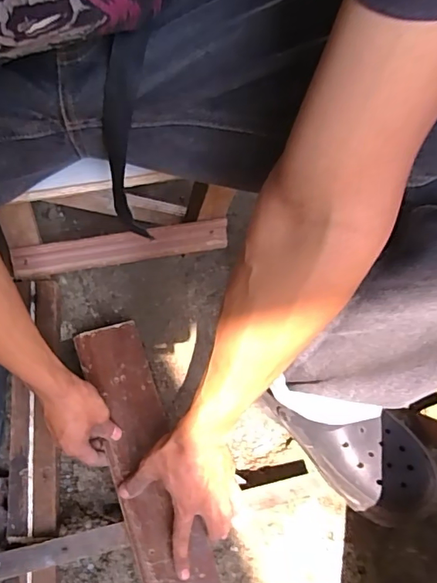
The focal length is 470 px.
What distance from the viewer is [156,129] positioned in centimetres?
39.8

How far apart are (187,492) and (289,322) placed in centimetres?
24.0

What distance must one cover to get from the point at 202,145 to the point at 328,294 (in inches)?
6.47

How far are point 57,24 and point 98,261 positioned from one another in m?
0.37

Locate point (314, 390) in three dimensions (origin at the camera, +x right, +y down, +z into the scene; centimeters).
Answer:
(9.4, 11.2, 52.5)

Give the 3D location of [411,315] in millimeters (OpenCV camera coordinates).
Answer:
(145, 27, 424)

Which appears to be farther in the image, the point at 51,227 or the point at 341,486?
the point at 51,227

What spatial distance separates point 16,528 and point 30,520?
1.9cm

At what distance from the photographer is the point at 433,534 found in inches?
25.19

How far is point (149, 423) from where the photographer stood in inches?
21.72

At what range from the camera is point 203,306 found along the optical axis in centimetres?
73.5

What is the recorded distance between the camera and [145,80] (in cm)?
36.9

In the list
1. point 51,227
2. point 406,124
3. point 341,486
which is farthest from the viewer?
point 51,227

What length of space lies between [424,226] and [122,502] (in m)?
0.39

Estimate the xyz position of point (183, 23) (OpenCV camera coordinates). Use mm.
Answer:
(-32, -178, 363)

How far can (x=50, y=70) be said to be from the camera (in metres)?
0.36

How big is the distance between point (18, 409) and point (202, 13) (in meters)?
0.45

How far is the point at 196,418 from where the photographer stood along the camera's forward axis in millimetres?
419

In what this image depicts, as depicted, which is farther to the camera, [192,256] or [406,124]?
[192,256]

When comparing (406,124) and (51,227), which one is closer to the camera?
(406,124)

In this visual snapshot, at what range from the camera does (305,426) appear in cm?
59.1

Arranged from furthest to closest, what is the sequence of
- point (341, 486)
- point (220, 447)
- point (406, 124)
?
point (341, 486) > point (220, 447) > point (406, 124)

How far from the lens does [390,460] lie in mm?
576
